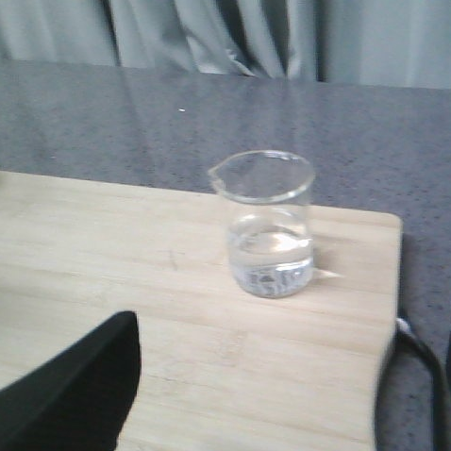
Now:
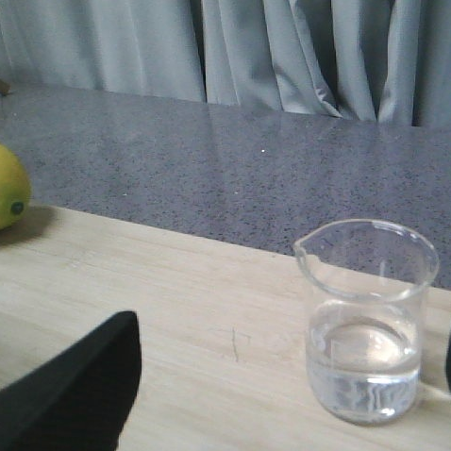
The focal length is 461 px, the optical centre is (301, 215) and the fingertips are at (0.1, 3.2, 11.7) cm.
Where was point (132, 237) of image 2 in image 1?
[70, 190]
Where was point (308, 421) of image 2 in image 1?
[234, 300]
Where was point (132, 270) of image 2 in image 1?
[75, 215]
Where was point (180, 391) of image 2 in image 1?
[132, 293]
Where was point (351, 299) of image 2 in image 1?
[254, 206]
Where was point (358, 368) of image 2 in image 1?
[267, 258]
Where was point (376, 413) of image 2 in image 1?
[284, 289]
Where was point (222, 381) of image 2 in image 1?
[165, 284]
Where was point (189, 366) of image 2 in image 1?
[136, 277]
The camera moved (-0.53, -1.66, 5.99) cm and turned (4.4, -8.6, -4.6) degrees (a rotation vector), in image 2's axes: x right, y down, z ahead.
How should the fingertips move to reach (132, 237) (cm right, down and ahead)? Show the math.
Match in image 1: (70, 190)
Lens distortion: small
Corrected for the turn = (70, 190) rotated by (-4.4, 8.6, 4.6) degrees = (153, 211)
Shift in y = 211 - 237 = -26 px
Pixels from centre = 211 - 215 = -4 px
Depth = (focal length × move down - pixels from centre × move ahead) / shift = (461 × (-1.66) - (-4) × 5.99) / (-26) = (-765.26 - (-23.96)) / (-26) = -741.3 / (-26) = 28.5 cm
Right of the camera = (x - centre x) × depth / focal length = (132 - 301) × 28.5 / 461 = -10.4 cm
Down from the camera = (y - centre y) × depth / focal length = (237 - 215) × 28.5 / 461 = 1.4 cm
Offset = (right, down, depth) - fingertips = (-10.4, 1.4, 28.5) - (0.1, 3.2, 11.7) = (-10.5, -1.8, 16.8) cm
Between the fingers? no
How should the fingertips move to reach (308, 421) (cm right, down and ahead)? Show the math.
Match in image 1: (234, 300)
Lens distortion: small
Corrected for the turn = (234, 300) rotated by (-4.4, 8.6, 4.6) degrees = (295, 333)
Shift in y = 333 - 421 = -88 px
Pixels from centre = 333 - 215 = 118 px
Depth = (focal length × move down - pixels from centre × move ahead) / shift = (461 × (-1.66) - 118 × 5.99) / (-88) = (-765.26 - 706.82) / (-88) = -1472.08 / (-88) = 16.7 cm
Right of the camera = (x - centre x) × depth / focal length = (308 - 301) × 16.7 / 461 = 0.3 cm
Down from the camera = (y - centre y) × depth / focal length = (421 - 215) × 16.7 / 461 = 7.5 cm
Offset = (right, down, depth) - fingertips = (0.3, 7.5, 16.7) - (0.1, 3.2, 11.7) = (0.2, 4.3, 5.0) cm
Between the fingers? no
